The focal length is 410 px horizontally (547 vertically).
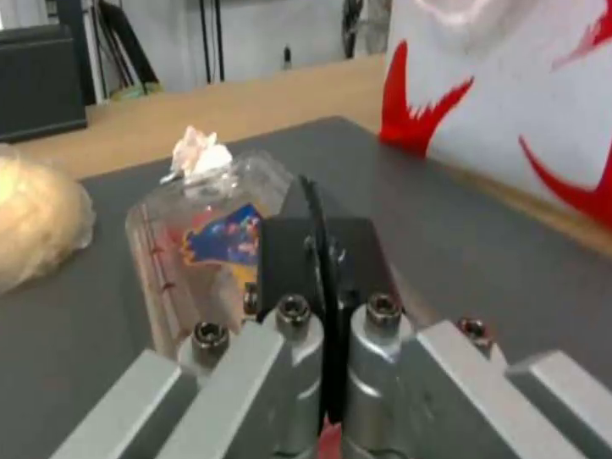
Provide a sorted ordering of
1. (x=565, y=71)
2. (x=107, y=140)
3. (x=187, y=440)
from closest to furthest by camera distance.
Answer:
(x=187, y=440), (x=565, y=71), (x=107, y=140)

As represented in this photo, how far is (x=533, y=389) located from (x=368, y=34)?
93.43 inches

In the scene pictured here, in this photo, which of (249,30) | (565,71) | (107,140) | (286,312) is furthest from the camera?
(249,30)

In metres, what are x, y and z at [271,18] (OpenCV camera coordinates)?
(-0.266, -1.210, 3.060)

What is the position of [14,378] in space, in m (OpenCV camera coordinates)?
(-0.152, 0.059, 0.202)

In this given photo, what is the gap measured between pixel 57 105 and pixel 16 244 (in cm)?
30.5

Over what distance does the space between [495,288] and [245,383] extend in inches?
8.60

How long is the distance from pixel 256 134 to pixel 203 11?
2.405 m

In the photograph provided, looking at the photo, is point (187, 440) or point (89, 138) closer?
point (187, 440)

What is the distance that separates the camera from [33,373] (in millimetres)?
205

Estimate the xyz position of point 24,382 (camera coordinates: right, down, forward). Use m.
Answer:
(-0.145, 0.059, 0.201)

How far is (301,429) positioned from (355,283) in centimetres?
3.0

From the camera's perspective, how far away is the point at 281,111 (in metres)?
0.543

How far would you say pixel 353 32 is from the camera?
7.767 feet

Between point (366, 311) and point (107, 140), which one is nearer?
point (366, 311)

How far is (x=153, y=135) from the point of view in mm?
485

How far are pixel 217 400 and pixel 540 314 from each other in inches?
8.65

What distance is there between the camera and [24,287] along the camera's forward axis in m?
0.257

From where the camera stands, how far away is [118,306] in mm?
245

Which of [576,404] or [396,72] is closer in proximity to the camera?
[576,404]

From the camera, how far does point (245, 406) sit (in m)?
0.068

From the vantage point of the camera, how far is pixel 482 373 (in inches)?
2.97

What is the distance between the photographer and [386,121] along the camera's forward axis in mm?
431
